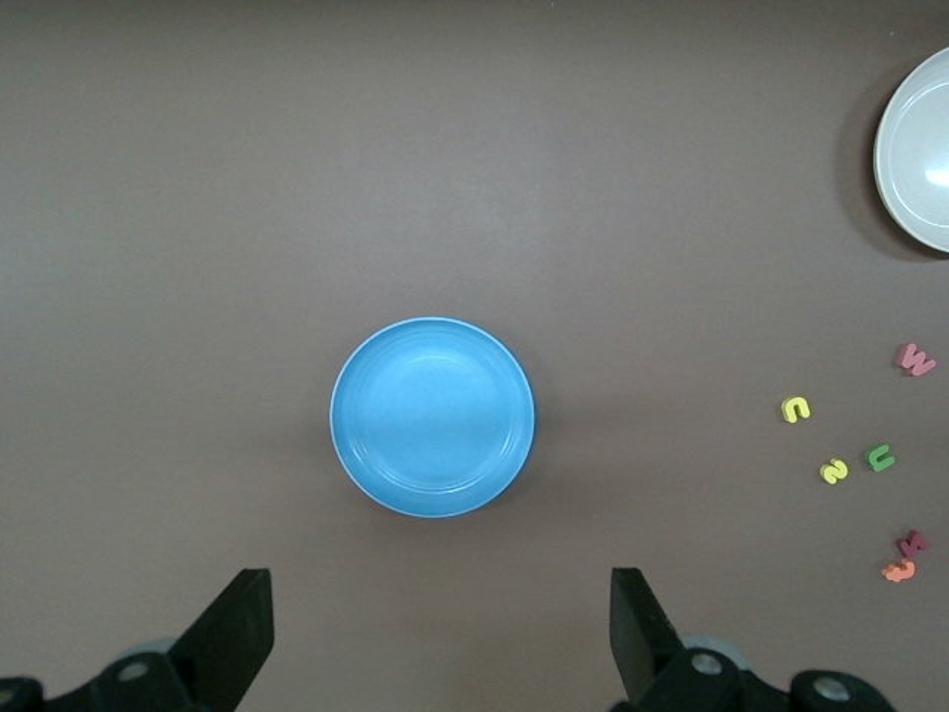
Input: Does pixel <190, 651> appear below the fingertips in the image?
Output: yes
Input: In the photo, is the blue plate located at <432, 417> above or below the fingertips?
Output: above
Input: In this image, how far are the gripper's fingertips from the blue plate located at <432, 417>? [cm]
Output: 41.5
